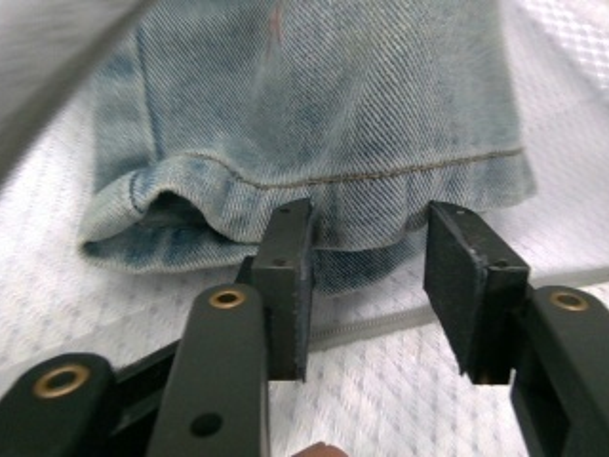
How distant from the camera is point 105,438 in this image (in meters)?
0.059

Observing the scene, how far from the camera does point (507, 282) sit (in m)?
0.076

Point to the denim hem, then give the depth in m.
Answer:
[326,204], 0.117 m

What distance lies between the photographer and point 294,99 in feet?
0.387

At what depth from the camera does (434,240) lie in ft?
0.348

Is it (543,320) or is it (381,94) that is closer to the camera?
(543,320)

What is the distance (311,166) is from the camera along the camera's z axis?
0.120 meters

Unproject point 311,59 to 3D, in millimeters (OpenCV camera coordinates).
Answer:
(2, -46, 112)

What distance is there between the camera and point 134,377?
0.068 metres

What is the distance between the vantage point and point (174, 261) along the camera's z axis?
0.415 feet

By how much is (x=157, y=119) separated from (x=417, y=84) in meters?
0.082

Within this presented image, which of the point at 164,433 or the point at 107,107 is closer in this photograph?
the point at 164,433

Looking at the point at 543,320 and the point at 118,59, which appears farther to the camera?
the point at 118,59

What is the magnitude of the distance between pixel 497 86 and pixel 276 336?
120 millimetres

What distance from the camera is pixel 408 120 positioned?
0.113 metres

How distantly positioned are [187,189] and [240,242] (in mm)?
24

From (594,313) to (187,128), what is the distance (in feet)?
0.391

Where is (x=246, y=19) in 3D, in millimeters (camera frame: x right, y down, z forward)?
(-17, -63, 125)
